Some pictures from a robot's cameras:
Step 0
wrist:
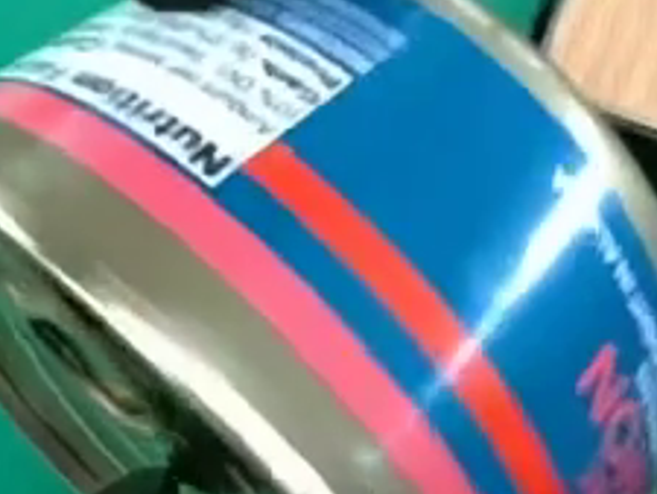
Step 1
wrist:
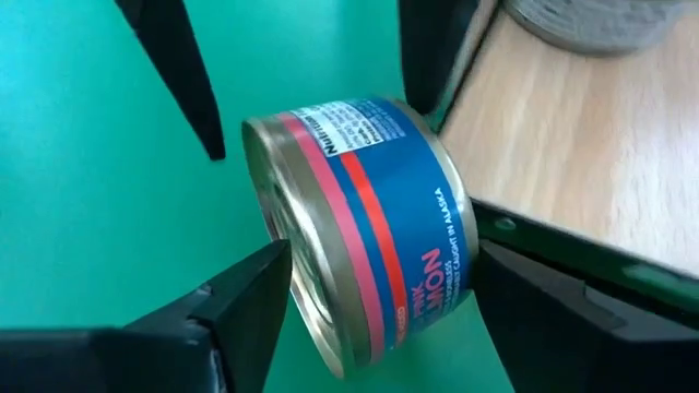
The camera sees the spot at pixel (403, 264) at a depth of 4 inches.
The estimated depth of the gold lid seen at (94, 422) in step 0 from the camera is 5 inches.
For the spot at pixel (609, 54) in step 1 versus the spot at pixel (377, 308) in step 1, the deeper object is the spot at pixel (609, 54) in step 1.
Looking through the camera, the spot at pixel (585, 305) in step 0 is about 4 inches away.
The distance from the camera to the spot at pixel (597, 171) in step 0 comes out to 4 inches.
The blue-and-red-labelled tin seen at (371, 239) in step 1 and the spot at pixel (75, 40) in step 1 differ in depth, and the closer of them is the blue-and-red-labelled tin seen at (371, 239) in step 1.
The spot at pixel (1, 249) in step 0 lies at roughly 4 inches from the camera.
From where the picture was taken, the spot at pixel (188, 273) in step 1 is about 6 inches away.
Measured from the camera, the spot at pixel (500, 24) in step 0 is 4 inches away.
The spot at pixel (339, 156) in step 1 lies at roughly 4 inches from the camera.
